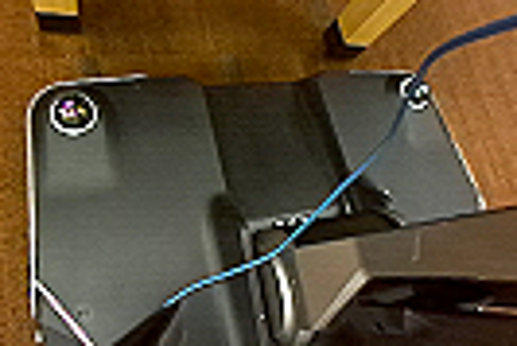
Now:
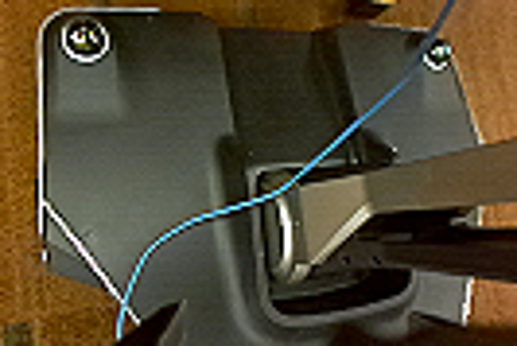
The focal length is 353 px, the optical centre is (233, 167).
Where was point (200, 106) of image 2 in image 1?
[190, 168]
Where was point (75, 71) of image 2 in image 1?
[64, 145]
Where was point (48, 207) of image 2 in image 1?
[40, 287]
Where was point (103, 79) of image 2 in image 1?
[92, 150]
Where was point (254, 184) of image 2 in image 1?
[250, 243]
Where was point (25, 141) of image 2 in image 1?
[17, 209]
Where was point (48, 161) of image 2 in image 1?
[40, 238]
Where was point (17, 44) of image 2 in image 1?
[9, 113]
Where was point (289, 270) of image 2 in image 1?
[293, 335]
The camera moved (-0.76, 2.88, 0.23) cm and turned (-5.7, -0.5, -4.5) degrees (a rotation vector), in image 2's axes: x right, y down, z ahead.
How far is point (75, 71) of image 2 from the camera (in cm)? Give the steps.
Match in image 1: (64, 145)
Lens distortion: small
Corrected for the turn = (64, 145) rotated by (5.7, 0.5, 4.5) degrees = (69, 96)
Parallax in y = 96 - 71 = 25 px
Pixels from centre = 96 - 167 = -71 px
Depth = (focal length * move down - pixels from centre * move ahead) / parallax = (353 * 2.88 - (-71) * 0.23) / 25 = (1016.64 - (-16.33)) / 25 = 1032.97 / 25 = 41.3 cm
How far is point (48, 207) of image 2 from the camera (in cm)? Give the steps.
Match in image 1: (40, 287)
Lens distortion: small
Corrected for the turn = (40, 287) rotated by (5.7, 0.5, 4.5) degrees = (42, 234)
Parallax in y = 234 - 207 = 27 px
Pixels from centre = 234 - 167 = 67 px
Depth = (focal length * move down - pixels from centre * move ahead) / parallax = (353 * 2.88 - 67 * 0.23) / 27 = (1016.64 - 15.41) / 27 = 1001.23 / 27 = 37.1 cm
